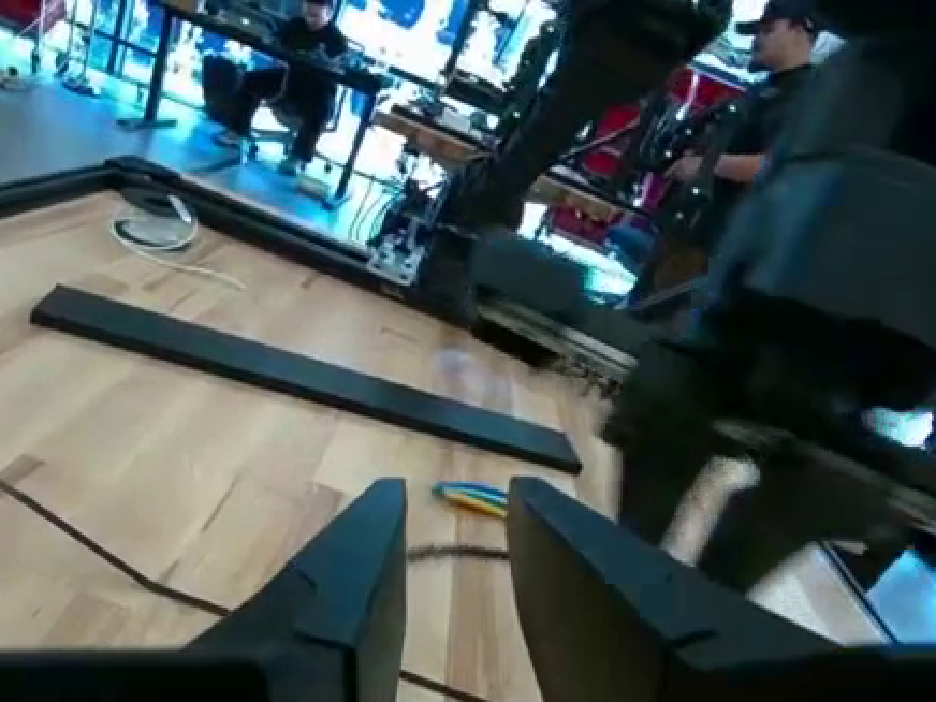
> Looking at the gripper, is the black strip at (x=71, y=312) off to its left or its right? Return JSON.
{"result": "left"}
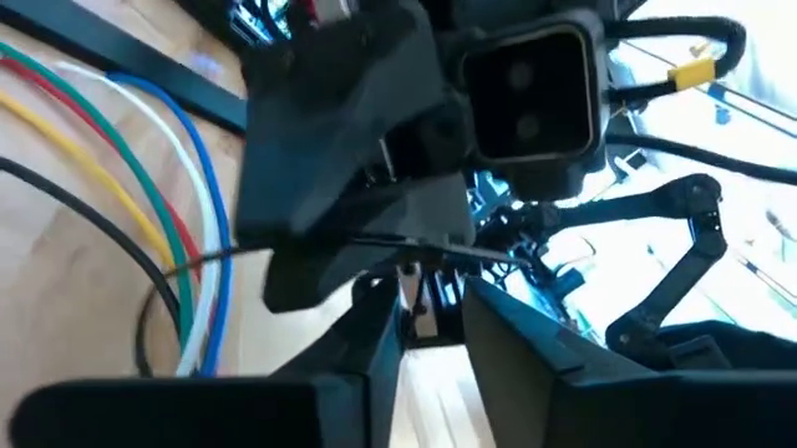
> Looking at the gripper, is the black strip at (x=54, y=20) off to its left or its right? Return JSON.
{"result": "left"}
